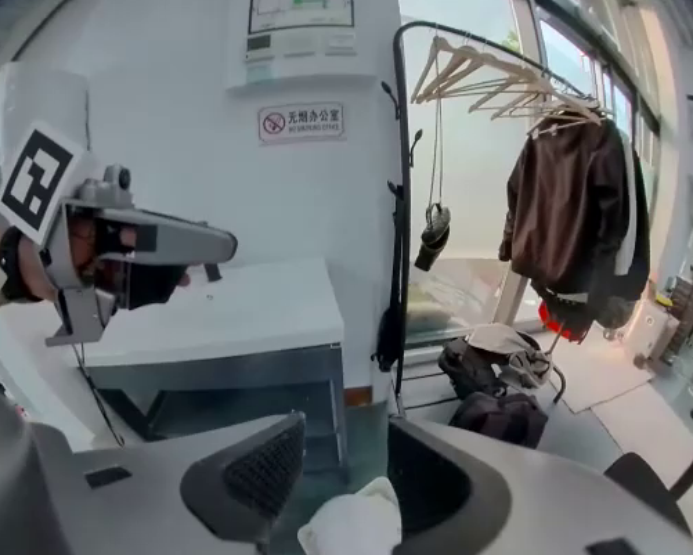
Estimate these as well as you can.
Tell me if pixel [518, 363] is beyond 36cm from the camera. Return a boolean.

True

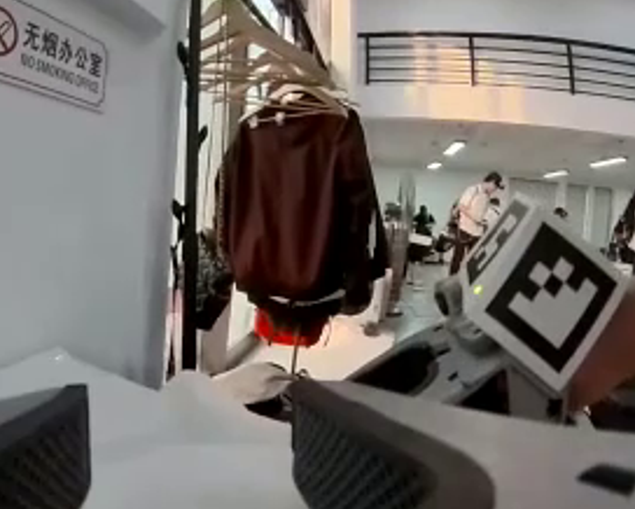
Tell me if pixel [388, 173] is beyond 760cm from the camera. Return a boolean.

False

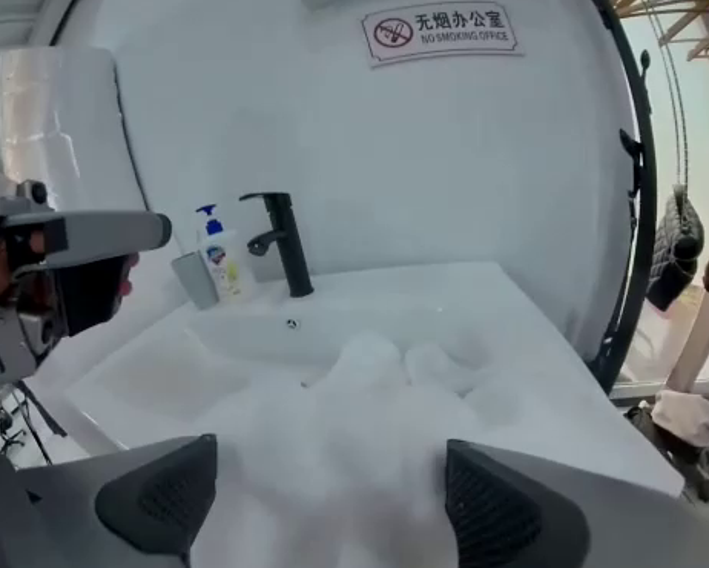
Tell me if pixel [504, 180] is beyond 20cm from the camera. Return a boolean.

True

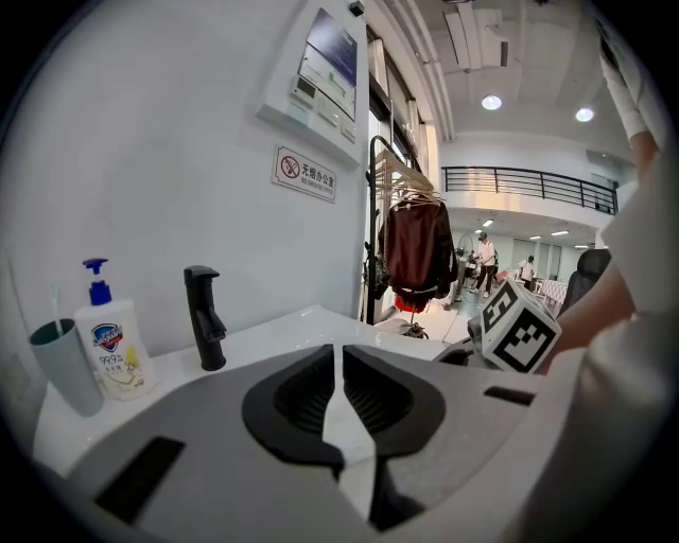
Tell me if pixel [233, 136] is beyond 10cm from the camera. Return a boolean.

True

